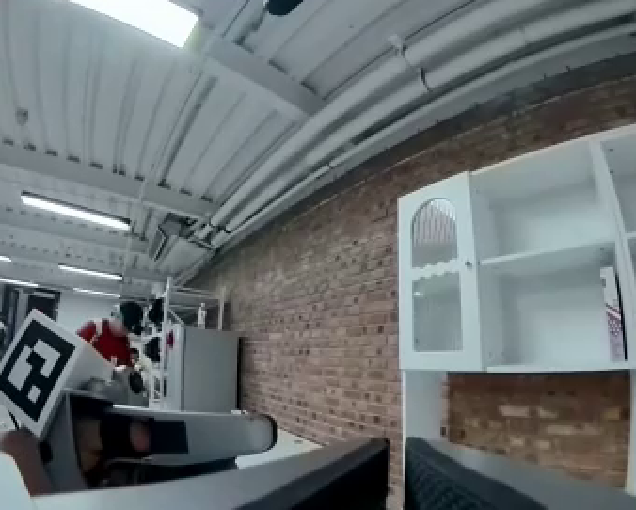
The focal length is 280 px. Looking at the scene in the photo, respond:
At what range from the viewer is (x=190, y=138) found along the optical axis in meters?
2.34

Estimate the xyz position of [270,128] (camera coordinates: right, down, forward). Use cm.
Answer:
(-38.6, -95.4, 217.7)

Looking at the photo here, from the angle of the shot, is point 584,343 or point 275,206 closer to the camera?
point 584,343

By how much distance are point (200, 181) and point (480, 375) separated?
300.5cm

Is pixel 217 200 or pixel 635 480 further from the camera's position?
pixel 217 200

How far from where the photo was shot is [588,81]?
0.80m

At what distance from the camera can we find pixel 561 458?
55.8 centimetres

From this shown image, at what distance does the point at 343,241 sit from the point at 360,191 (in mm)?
342

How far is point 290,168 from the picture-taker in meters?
2.04

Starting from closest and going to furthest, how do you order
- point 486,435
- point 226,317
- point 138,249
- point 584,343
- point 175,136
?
1. point 584,343
2. point 486,435
3. point 175,136
4. point 226,317
5. point 138,249

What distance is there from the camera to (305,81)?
174.2 centimetres

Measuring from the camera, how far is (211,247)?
3.50 meters

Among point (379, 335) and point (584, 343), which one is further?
point (379, 335)

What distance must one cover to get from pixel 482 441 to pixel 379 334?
2.337ft

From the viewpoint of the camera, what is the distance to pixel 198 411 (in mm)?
2241

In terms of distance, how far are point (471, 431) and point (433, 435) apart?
0.16 metres

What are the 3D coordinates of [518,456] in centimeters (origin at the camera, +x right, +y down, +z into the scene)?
(67.9, 71.4, 67.8)

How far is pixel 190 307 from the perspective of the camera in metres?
3.19

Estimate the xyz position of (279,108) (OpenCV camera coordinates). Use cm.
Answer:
(-26.0, -89.0, 172.1)

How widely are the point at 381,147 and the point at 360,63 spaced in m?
0.52

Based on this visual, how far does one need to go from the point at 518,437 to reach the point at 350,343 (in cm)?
98.0

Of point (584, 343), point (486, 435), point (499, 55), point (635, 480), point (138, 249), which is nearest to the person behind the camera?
point (635, 480)

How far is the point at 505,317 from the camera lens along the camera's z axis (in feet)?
2.72
